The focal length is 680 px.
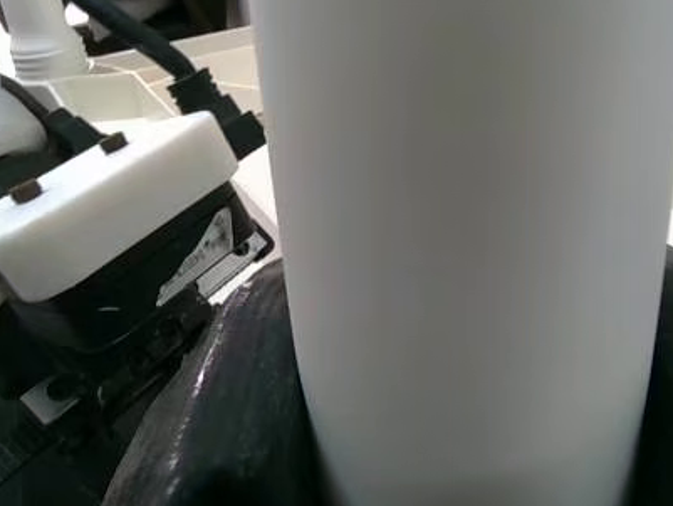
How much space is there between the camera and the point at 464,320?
54mm

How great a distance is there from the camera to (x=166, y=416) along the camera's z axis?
2.50 inches

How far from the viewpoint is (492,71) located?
49 mm

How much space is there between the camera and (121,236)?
0.412 feet

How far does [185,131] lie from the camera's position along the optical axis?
0.132m

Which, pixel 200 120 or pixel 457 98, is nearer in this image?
pixel 457 98

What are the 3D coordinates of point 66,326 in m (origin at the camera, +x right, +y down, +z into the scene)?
(-0.047, 0.013, 0.125)

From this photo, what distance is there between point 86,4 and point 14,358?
8.6 cm

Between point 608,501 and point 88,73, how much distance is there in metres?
0.461

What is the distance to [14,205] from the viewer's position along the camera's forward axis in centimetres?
13.0

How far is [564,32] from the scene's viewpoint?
4.9cm

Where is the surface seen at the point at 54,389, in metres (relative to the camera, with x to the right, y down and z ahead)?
(-0.069, 0.033, 0.177)

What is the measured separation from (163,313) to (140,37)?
64 mm

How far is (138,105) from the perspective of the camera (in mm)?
406

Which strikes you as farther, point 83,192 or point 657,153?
point 83,192

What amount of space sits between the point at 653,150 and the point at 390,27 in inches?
0.95

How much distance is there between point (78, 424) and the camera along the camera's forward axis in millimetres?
178

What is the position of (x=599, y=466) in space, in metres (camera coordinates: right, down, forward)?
(0.024, 0.019, 0.060)

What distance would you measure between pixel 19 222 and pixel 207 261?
36mm

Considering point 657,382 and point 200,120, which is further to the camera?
point 200,120
